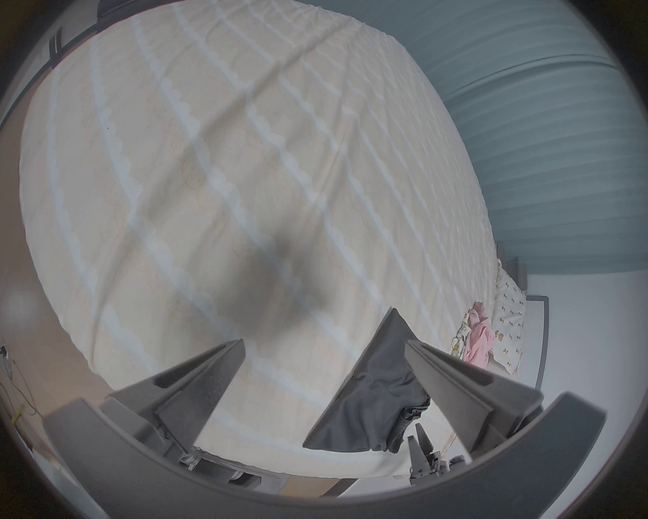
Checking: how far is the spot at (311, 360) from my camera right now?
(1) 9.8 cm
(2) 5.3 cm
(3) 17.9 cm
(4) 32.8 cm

(3) 17.9 cm

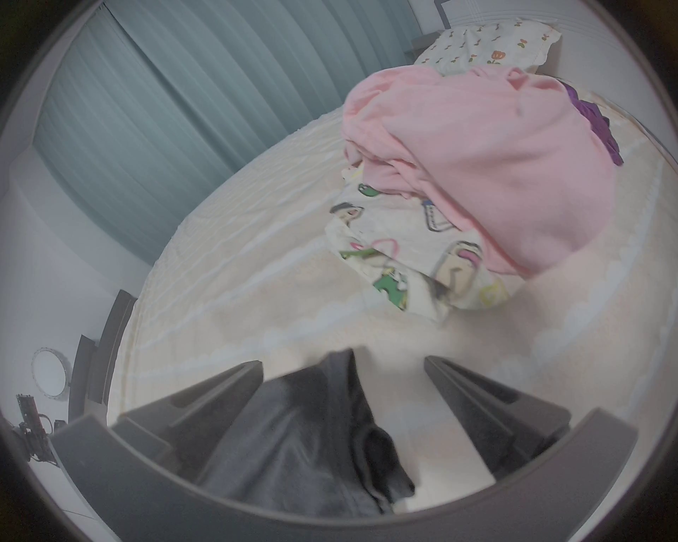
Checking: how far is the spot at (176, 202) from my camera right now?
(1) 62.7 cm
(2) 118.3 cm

(2) 118.3 cm

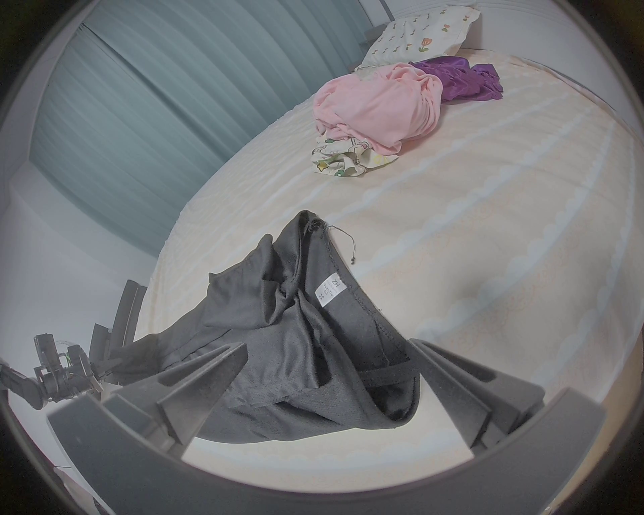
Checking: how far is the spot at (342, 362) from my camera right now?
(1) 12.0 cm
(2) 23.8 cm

(1) 12.0 cm

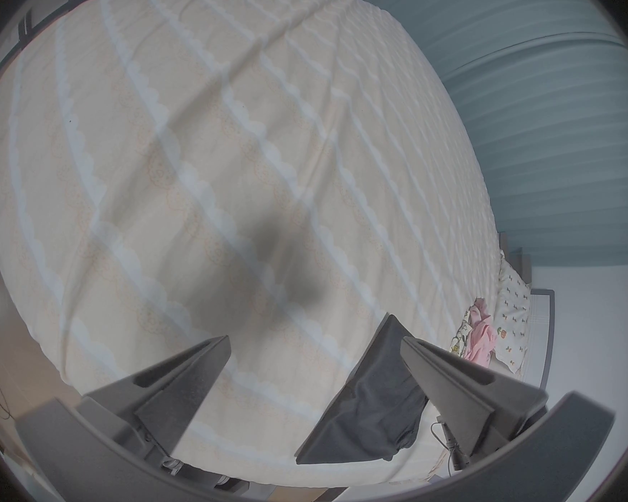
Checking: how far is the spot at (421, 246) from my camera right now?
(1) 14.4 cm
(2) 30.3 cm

(2) 30.3 cm

